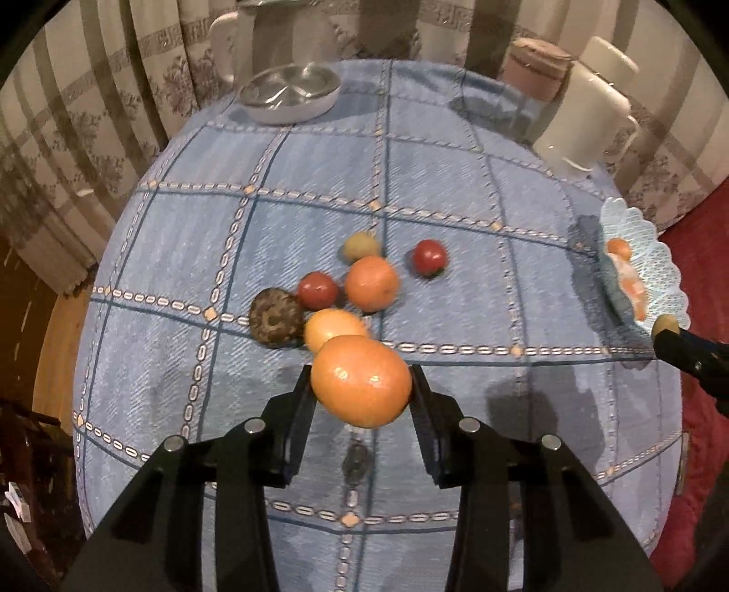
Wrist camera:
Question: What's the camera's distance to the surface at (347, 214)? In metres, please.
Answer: 0.251 metres, roughly.

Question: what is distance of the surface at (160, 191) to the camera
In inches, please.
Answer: Its depth is about 9.2 inches.

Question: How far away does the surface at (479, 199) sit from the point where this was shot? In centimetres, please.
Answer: About 27.1 centimetres.

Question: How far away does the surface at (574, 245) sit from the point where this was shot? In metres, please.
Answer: The camera is 0.261 metres from the surface at (574, 245).

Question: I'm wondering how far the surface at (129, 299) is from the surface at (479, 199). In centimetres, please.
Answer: They're about 36.6 centimetres apart.

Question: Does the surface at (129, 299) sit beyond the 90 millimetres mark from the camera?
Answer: Yes

